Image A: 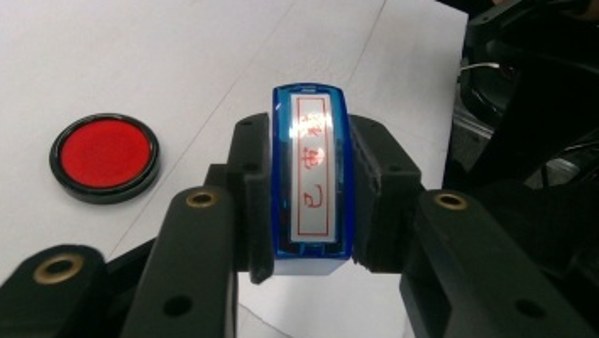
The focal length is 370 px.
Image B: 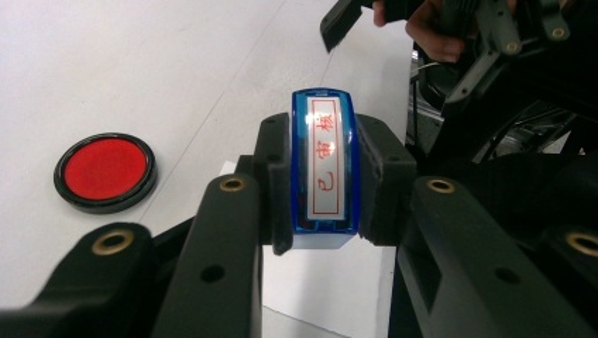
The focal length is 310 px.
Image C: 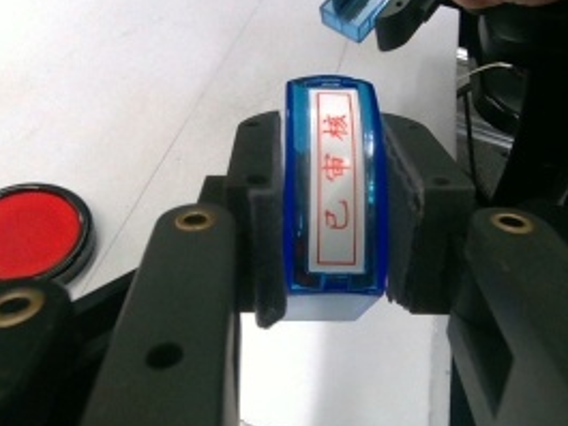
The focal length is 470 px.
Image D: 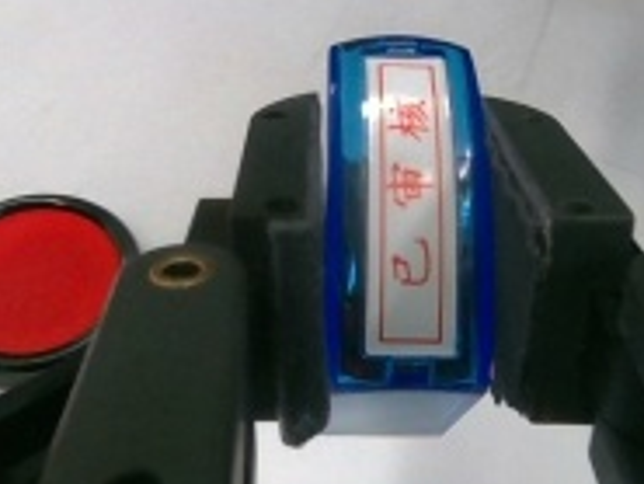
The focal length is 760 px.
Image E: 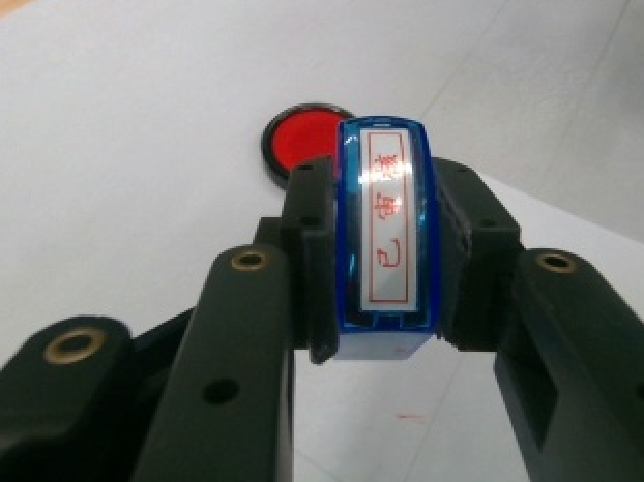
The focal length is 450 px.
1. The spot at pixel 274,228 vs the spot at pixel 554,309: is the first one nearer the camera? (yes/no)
No
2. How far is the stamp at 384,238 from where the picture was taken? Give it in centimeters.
9.7 centimeters
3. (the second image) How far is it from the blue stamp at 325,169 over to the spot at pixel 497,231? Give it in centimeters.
5.1 centimeters
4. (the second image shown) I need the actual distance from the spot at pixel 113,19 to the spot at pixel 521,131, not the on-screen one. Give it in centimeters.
94.9 centimeters
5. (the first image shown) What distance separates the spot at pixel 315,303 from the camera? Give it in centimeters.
23.2 centimeters
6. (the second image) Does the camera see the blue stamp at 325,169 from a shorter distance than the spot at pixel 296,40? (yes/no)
Yes
